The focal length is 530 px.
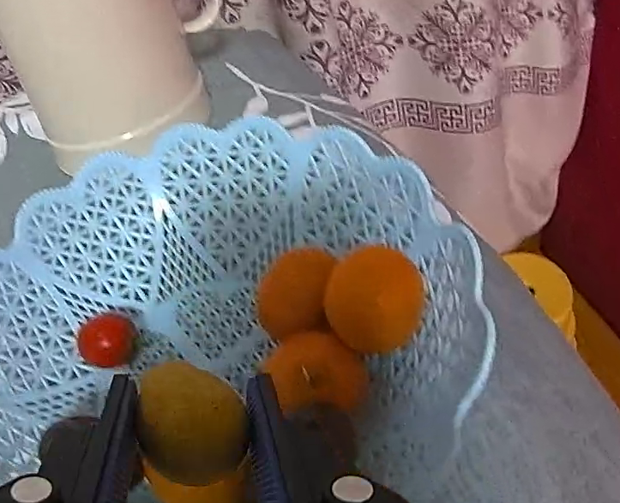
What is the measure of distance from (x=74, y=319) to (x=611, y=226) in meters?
1.00

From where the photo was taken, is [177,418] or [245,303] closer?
[177,418]

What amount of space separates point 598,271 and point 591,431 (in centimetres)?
96.0

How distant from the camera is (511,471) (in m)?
0.17

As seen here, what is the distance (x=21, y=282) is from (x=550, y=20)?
816mm

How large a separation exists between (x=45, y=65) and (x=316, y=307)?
23.0cm

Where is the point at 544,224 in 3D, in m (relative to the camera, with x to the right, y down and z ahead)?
(0.519, -0.057, 1.080)

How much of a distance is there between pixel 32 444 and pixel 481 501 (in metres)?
0.17

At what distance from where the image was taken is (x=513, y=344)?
0.684 ft

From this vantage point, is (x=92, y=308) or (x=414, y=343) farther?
(x=92, y=308)

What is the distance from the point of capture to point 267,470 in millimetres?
89

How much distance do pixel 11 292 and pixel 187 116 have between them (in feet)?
0.59

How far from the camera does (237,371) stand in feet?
0.70

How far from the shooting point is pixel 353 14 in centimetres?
65.6

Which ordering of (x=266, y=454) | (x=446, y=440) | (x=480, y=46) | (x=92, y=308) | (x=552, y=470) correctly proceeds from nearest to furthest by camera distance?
(x=266, y=454) → (x=446, y=440) → (x=552, y=470) → (x=92, y=308) → (x=480, y=46)

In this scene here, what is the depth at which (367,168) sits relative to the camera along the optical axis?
8.82 inches

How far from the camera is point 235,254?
0.839 feet

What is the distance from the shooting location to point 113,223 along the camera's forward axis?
0.823 feet

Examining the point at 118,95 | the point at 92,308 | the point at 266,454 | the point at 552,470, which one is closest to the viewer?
the point at 266,454

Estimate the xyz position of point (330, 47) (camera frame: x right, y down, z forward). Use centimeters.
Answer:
(3.0, -22.3, 55.5)

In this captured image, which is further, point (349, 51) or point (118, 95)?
point (349, 51)

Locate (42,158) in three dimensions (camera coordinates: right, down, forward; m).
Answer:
(-0.207, -0.075, 0.373)

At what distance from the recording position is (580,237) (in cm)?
101.9
